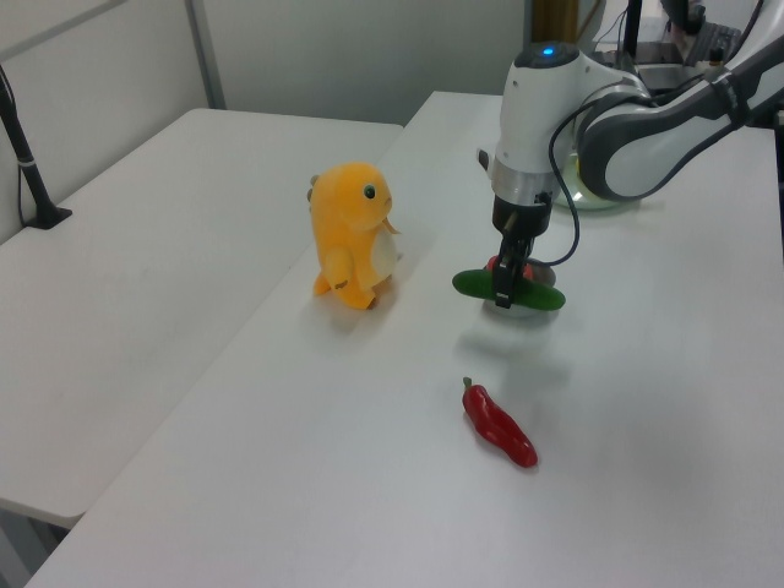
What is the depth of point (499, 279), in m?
0.98
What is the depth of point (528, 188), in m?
0.90
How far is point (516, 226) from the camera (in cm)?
94.9
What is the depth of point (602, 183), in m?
0.80
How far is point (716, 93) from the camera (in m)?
0.75
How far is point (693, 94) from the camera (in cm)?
76.3
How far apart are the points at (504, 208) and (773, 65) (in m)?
0.33
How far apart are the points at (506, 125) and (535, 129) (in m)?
0.04
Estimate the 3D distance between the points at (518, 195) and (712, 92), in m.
0.25
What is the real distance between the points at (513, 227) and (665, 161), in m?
0.22
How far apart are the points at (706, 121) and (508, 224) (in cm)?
26.9
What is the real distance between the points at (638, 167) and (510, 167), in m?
0.17
